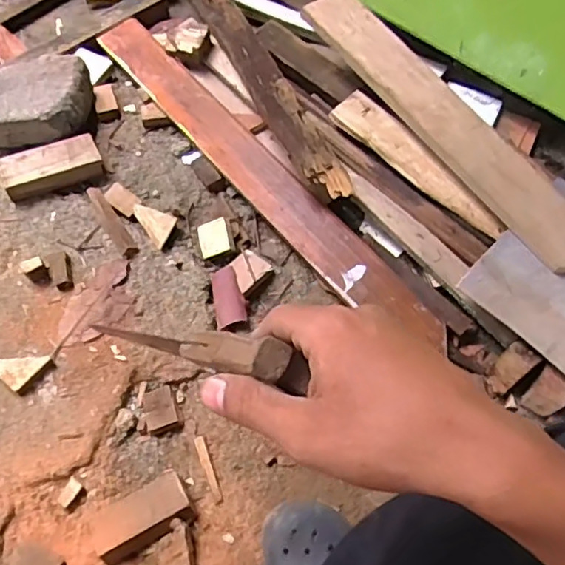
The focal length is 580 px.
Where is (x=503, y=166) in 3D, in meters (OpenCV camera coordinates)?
(0.330, -0.174, 0.864)

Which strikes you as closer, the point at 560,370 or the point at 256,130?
the point at 560,370

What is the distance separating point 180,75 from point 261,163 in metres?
0.242

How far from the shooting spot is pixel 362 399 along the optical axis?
0.763 ft

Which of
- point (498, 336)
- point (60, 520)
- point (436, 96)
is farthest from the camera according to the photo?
point (436, 96)

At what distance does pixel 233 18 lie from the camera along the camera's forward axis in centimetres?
104.2

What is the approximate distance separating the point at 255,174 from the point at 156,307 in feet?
0.867

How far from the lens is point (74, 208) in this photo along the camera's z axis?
935 millimetres

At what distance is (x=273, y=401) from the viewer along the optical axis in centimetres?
25.5

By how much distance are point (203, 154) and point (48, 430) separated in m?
0.487

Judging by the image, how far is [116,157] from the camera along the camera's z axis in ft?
3.269

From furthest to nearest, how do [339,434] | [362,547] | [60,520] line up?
1. [60,520]
2. [362,547]
3. [339,434]

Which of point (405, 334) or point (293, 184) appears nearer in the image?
point (405, 334)

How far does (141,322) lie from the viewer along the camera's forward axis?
84.9 cm

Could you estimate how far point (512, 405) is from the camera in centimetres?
80.4

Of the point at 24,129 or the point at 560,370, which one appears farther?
the point at 24,129

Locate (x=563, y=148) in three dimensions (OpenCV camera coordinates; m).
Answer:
(0.476, -0.227, 0.975)

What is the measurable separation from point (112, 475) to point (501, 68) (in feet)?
2.918

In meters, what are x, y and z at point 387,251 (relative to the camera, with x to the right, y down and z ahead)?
(0.160, -0.047, 0.877)

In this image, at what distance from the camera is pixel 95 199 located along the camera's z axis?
925 mm

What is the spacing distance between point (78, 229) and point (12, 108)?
0.724ft

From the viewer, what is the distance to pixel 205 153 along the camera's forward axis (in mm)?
957

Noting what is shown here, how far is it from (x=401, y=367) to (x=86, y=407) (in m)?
0.647
